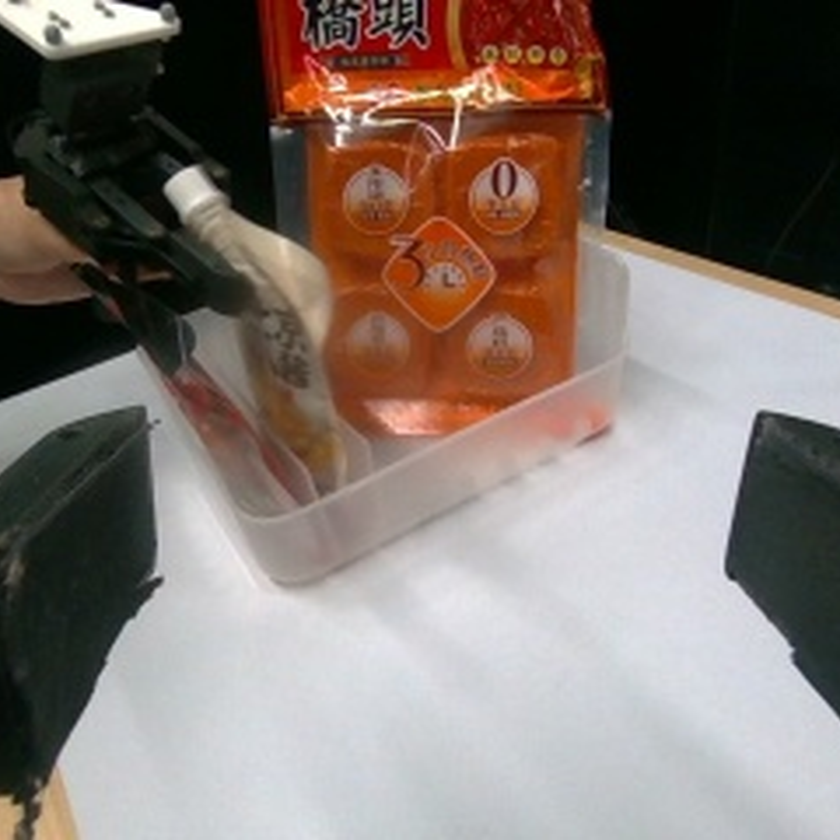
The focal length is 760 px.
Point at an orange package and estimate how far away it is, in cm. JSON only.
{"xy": [435, 96], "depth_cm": 39.0}
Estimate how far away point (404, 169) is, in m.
0.400
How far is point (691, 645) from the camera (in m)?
0.300
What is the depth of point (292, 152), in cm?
41.5
